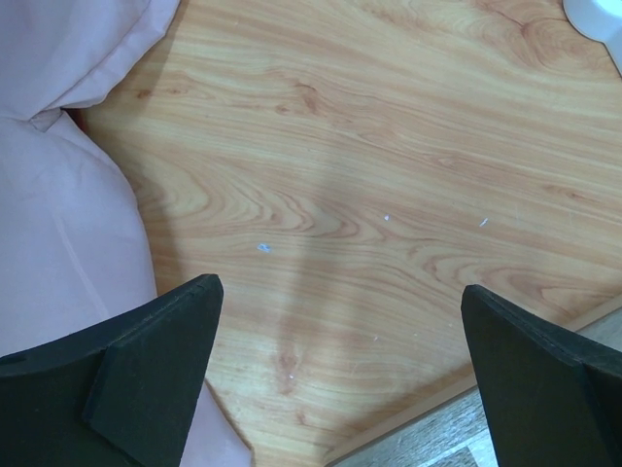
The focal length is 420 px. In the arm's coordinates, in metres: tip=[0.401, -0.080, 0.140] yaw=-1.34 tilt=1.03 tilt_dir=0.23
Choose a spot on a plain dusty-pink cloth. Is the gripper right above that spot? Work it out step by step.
Plain dusty-pink cloth: pixel (38, 258)
Where the gripper would land: (340, 296)
Error right in the image: about -0.161 m
Error up in the image: about 0.015 m
Image right, in the arm's axes = (cos(yaw), sin(yaw)) = (cos(-1.34), sin(-1.34)) = (0.229, -0.973)
Image up, in the arm's axes = (-sin(yaw), cos(yaw)) = (0.973, 0.229)
Move = error right * image right + error up * image up = -0.161 * (0.229, -0.973) + 0.015 * (0.973, 0.229) = (-0.022, 0.160) m
Goal = tip + move = (0.401, -0.080) + (-0.022, 0.160) = (0.379, 0.080) m
Distance to move = sqrt((-0.022)^2 + 0.160^2) = 0.162 m
Lined up (within 0.02 m)? 0.162 >= 0.02, so no
